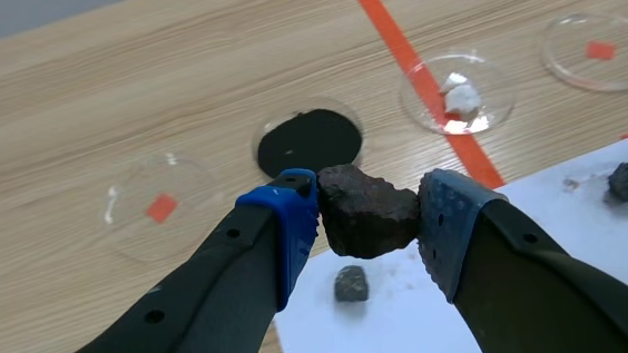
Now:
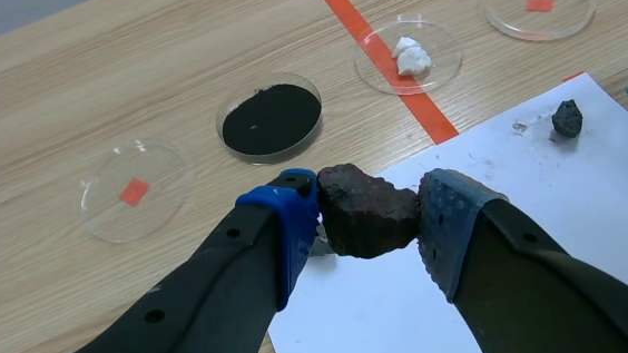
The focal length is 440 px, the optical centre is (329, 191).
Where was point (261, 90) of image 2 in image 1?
[300, 113]
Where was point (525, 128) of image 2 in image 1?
[576, 185]
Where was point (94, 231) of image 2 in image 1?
[117, 245]
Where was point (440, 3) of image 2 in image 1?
[493, 39]
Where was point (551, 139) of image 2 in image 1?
[604, 201]
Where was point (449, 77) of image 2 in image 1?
[498, 120]
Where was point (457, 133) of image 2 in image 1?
[503, 182]
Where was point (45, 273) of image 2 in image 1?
[64, 284]
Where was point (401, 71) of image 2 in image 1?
[448, 109]
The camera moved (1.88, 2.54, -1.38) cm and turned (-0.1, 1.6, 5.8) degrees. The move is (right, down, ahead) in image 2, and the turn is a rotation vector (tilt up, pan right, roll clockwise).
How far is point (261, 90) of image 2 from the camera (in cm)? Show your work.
Same point in image 1: (300, 113)
Lens distortion: small
With the camera's turn undone = (300, 113) rotated by (0.1, -1.6, -5.8) degrees = (280, 116)
Parallax in y = 116 − 90 = 26 px
Pixels from centre = 116 − 191 = -75 px
Depth = (focal length × move down − pixels from centre × move ahead) ÷ parallax = (440 × 2.54 − (-75) × (-1.38)) ÷ 26 = (1117.6 − 103.5) ÷ 26 = 1014.1 ÷ 26 = 39.0 cm
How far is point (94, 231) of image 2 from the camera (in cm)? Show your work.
Same point in image 1: (117, 245)
Lens distortion: small
With the camera's turn undone = (117, 245) rotated by (0.1, -1.6, -5.8) degrees = (108, 267)
Parallax in y = 267 − 231 = 36 px
Pixels from centre = 267 − 191 = 76 px
Depth = (focal length × move down − pixels from centre × move ahead) ÷ parallax = (440 × 2.54 − 76 × (-1.38)) ÷ 36 = (1117.6 − (-104.88)) ÷ 36 = 1222.48 ÷ 36 = 34.0 cm
